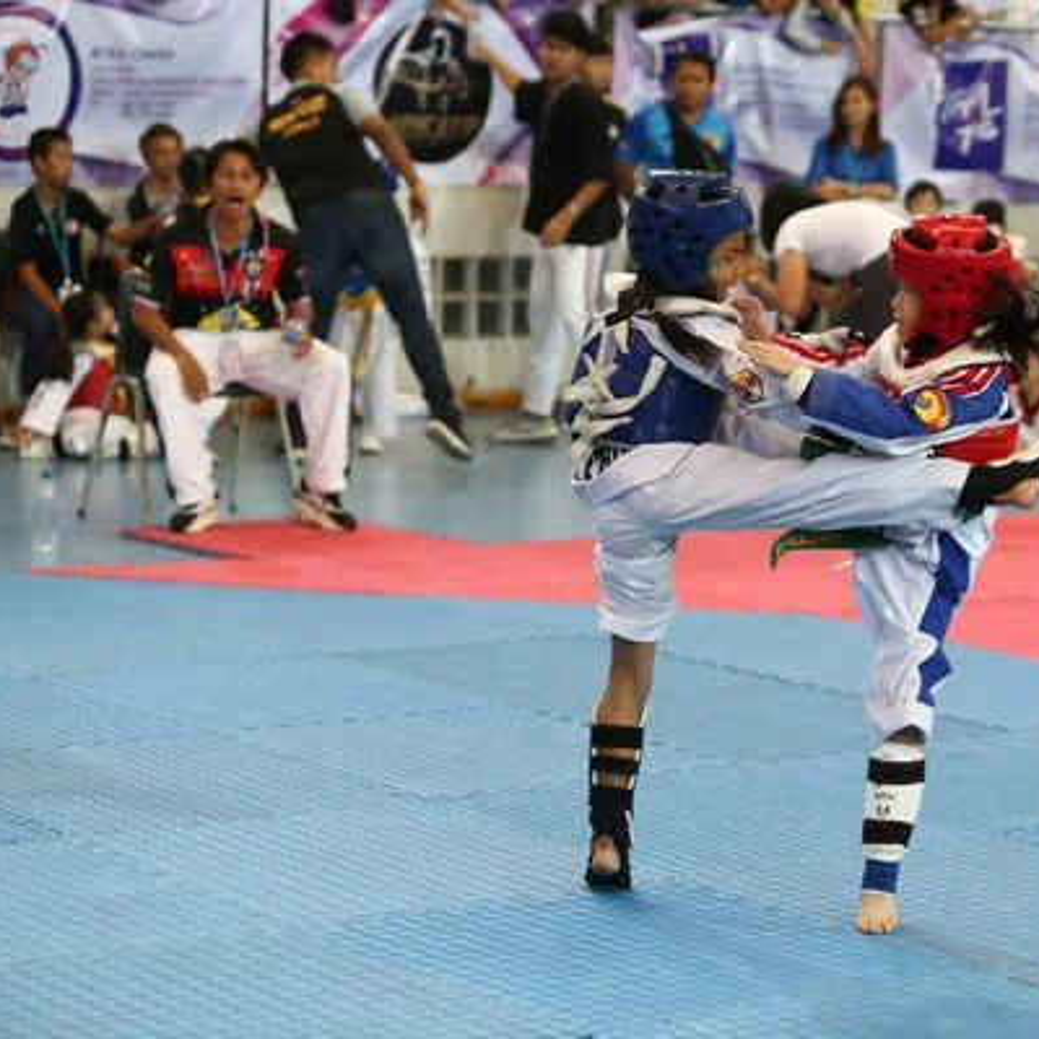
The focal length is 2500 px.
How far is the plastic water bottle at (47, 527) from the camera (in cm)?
993.8
